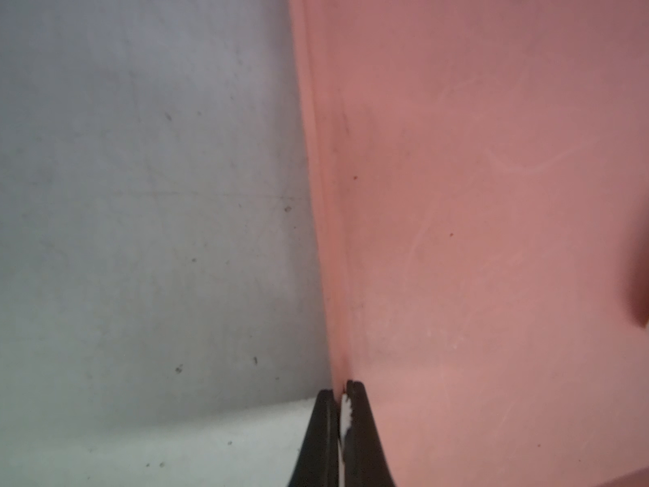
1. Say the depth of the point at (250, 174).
The point at (250, 174) sits about 78 millimetres away.
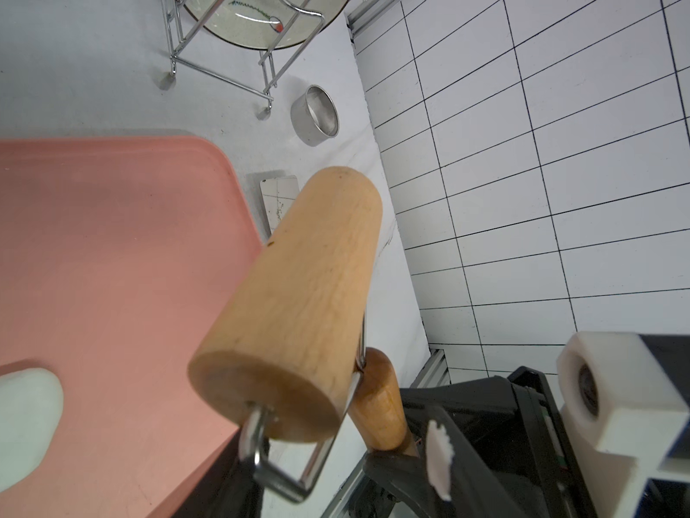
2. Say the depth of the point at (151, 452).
The point at (151, 452) sits about 219 millimetres away.
